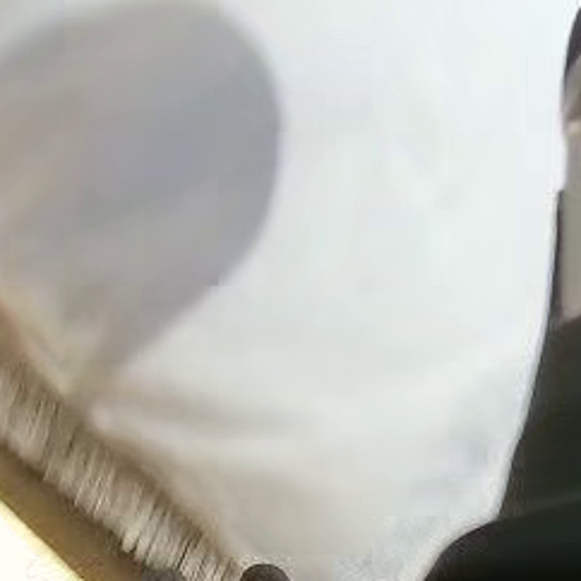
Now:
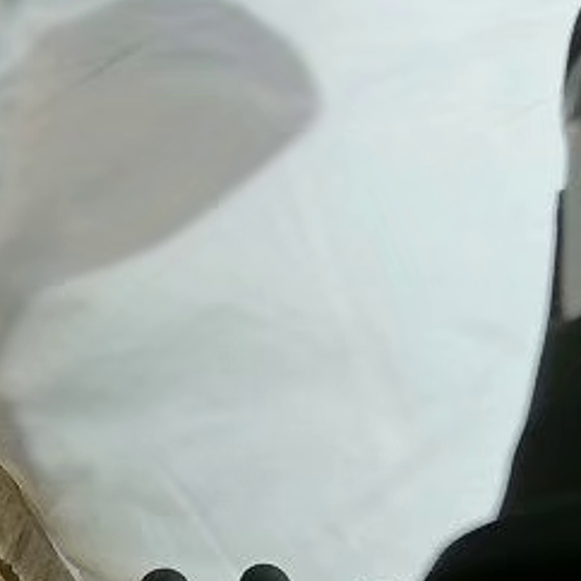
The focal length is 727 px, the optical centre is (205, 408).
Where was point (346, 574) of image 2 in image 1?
[369, 340]
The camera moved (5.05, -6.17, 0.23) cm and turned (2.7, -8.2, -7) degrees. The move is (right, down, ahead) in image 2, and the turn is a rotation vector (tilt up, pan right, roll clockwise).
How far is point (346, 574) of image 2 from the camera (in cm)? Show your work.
Match in image 1: (369, 340)
Lens distortion: small
Corrected for the turn = (369, 340) rotated by (-2.7, 8.2, 7) degrees = (487, 400)
Disparity in y = 400 - 574 = -174 px
Pixels from centre = 400 - 408 = -8 px
Depth = (focal length * move down - pixels from centre * move ahead) / disparity = (727 * (-6.17) - (-8) * 0.23) / (-174) = (-4485.59 - (-1.84)) / (-174) = -4483.75 / (-174) = 25.8 cm
